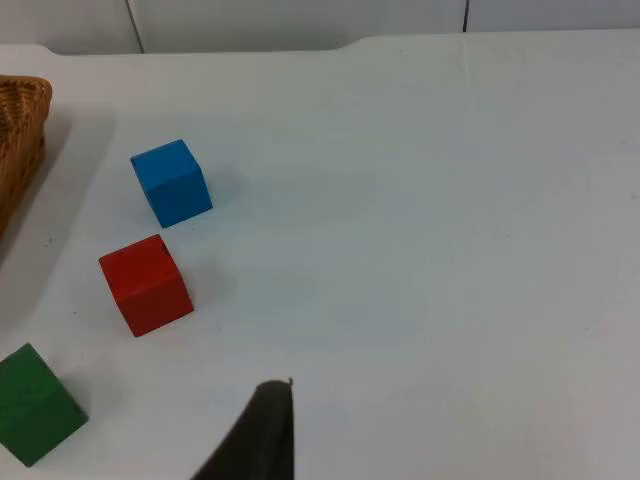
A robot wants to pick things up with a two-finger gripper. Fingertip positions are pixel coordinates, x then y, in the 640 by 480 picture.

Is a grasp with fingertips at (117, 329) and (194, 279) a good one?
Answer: Yes

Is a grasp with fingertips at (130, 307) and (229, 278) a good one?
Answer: No

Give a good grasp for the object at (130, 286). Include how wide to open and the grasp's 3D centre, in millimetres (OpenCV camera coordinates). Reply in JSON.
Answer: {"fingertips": [[105, 310], [193, 272]], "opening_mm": 72, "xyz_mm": [-133, 27, 482]}

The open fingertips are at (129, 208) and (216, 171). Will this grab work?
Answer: Yes

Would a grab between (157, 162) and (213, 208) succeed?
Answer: Yes

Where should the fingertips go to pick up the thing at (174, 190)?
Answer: [[135, 203], [210, 174]]

